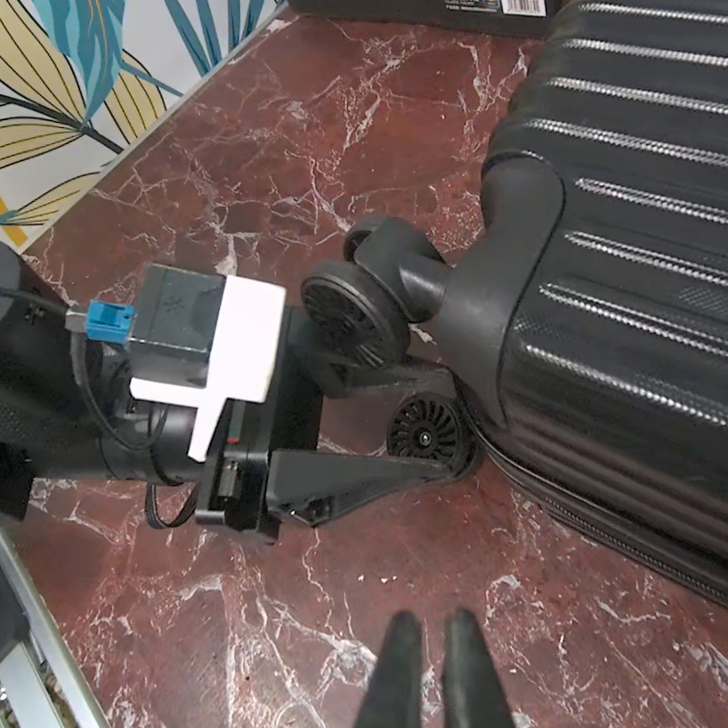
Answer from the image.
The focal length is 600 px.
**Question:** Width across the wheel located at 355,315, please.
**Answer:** 0.049 m

